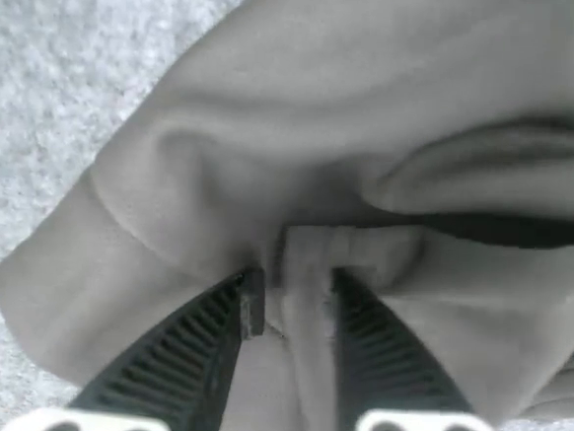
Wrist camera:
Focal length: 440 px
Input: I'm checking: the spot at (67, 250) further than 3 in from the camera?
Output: yep
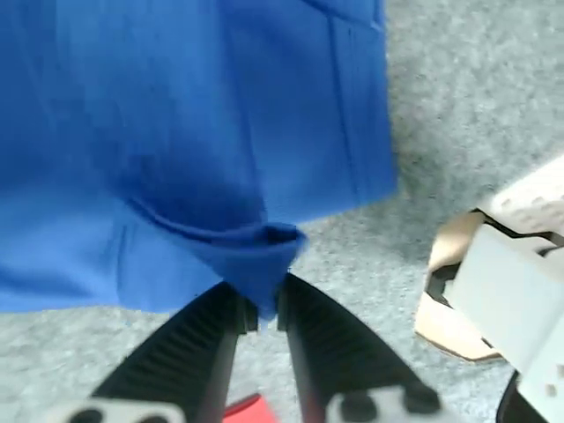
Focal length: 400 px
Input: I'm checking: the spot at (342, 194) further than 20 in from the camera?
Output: nope
